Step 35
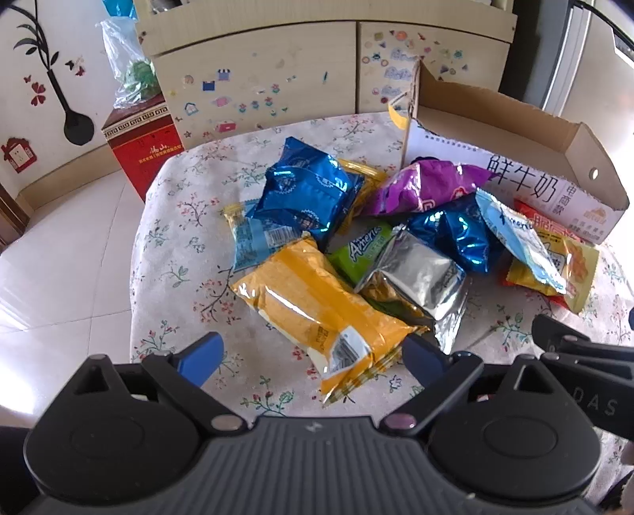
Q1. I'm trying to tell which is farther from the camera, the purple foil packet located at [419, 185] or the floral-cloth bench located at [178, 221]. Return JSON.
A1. {"answer": "floral-cloth bench"}

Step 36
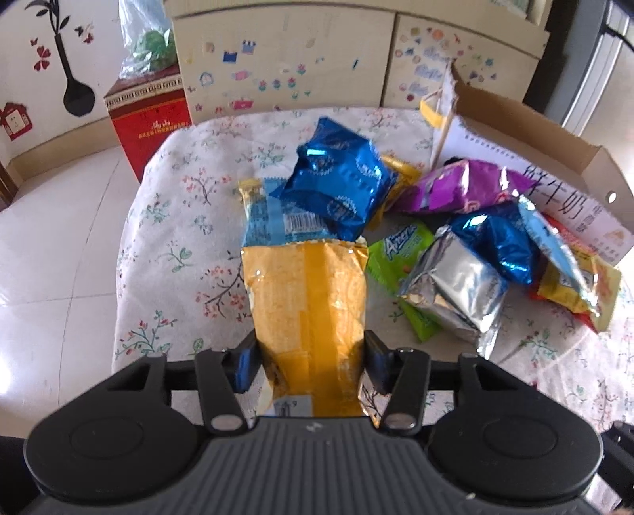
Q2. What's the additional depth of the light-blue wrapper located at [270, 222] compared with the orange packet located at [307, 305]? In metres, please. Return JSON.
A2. {"answer_m": 0.098}

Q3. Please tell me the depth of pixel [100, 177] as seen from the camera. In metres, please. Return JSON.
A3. {"answer_m": 0.697}

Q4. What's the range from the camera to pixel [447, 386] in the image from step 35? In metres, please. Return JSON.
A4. {"answer_m": 0.073}

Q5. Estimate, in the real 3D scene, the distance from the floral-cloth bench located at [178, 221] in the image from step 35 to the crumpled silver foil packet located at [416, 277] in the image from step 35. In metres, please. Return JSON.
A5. {"answer_m": 0.241}

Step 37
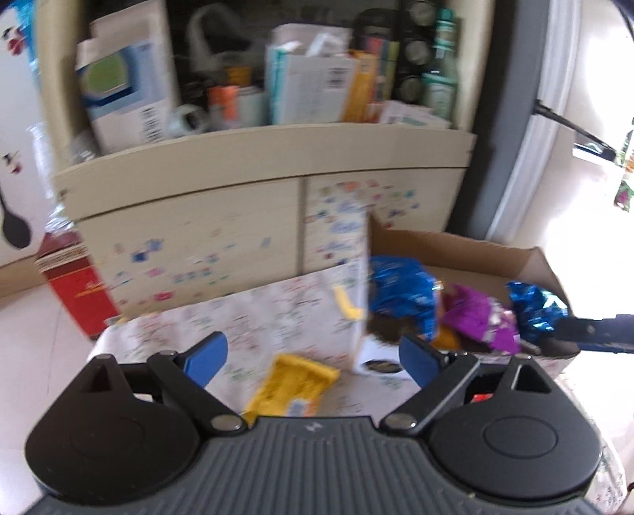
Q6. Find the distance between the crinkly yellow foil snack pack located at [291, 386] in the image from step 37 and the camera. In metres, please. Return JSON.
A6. {"answer_m": 0.272}

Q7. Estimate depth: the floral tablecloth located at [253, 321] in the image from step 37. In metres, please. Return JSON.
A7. {"answer_m": 0.350}

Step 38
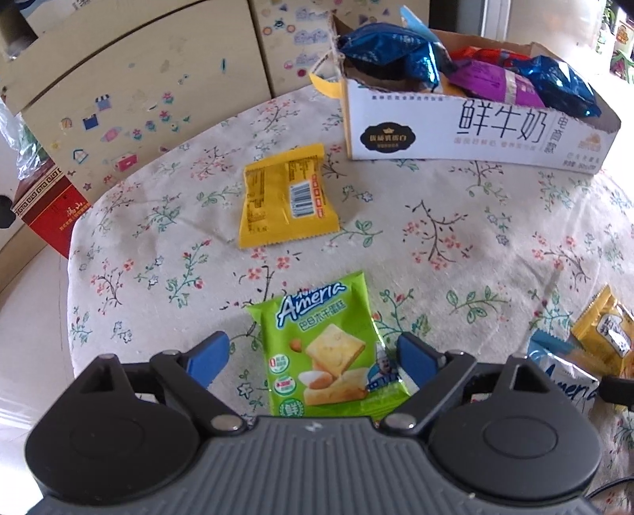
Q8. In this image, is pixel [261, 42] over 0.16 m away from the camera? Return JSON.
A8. {"answer": true}

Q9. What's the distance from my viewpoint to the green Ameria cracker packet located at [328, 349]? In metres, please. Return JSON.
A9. {"answer_m": 0.143}

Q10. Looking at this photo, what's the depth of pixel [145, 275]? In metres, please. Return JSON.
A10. {"answer_m": 0.200}

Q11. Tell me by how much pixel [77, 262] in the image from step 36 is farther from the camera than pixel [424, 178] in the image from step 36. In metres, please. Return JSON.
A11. {"answer_m": 0.330}

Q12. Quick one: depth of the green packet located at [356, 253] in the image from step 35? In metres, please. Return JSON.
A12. {"answer_m": 0.233}

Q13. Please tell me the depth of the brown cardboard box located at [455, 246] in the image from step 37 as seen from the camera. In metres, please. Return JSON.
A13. {"answer_m": 0.394}

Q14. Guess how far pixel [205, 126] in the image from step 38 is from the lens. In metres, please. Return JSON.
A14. {"answer_m": 0.302}

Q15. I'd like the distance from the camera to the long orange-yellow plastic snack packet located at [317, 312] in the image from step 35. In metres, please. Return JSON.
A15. {"answer_m": 0.176}

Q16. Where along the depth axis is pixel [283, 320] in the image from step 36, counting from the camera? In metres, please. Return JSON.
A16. {"answer_m": 0.115}

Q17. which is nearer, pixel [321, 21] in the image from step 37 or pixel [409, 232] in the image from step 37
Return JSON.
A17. {"answer": "pixel [321, 21] in the image from step 37"}

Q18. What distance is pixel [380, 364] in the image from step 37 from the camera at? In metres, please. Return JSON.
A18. {"answer_m": 0.278}

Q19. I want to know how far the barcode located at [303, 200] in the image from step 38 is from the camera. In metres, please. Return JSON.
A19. {"answer_m": 0.197}

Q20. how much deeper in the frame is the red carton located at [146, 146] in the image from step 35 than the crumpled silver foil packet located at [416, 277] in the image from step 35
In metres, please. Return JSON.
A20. {"answer_m": 0.339}

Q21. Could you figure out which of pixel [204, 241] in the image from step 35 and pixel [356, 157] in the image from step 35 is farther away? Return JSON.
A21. {"answer": "pixel [356, 157] in the image from step 35"}

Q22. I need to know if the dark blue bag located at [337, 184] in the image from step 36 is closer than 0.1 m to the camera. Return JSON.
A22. {"answer": false}

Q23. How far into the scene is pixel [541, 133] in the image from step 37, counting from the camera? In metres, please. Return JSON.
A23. {"answer_m": 0.307}

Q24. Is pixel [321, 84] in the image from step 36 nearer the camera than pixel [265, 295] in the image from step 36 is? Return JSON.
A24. {"answer": false}

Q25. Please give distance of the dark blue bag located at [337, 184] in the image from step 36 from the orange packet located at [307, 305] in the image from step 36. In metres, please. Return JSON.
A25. {"answer_m": 0.103}

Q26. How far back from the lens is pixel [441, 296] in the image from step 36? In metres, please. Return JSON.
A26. {"answer_m": 0.160}

